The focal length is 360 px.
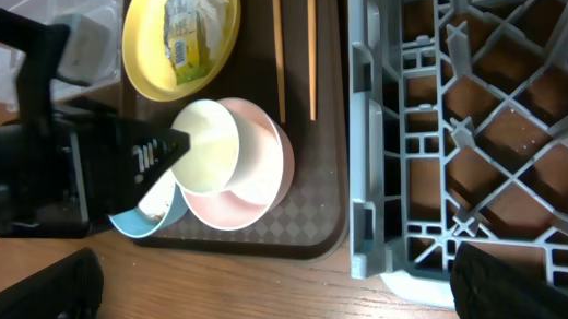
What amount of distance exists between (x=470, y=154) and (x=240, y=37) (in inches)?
9.79

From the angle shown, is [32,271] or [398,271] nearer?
[398,271]

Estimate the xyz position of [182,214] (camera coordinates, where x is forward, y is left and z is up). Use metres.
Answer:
(0.390, 0.112, -0.061)

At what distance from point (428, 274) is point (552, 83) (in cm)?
15.7

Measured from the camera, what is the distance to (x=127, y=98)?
460mm

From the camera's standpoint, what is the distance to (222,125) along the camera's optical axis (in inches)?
10.96

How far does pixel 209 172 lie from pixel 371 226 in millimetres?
133

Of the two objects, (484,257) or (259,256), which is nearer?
(484,257)

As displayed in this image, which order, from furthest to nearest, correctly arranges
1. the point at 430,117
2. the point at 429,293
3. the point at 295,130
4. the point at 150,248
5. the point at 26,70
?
the point at 150,248, the point at 295,130, the point at 430,117, the point at 429,293, the point at 26,70

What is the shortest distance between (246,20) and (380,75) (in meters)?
0.193

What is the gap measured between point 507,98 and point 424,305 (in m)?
0.162

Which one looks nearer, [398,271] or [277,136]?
[398,271]

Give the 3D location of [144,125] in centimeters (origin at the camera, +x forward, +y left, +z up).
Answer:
(24.2, 9.7, 2.4)

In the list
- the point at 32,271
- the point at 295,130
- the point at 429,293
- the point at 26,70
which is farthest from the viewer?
the point at 32,271

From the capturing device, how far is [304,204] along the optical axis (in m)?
0.328

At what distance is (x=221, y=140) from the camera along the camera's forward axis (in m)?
0.278

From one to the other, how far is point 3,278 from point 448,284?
703 millimetres

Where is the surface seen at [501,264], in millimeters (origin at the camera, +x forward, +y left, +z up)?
(79, -47, -23)

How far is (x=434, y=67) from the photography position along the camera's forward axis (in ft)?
0.888

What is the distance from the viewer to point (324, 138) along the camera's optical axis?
1.055 feet

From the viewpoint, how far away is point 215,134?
281 mm

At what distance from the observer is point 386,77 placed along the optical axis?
257 millimetres

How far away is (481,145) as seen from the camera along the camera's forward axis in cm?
26.4
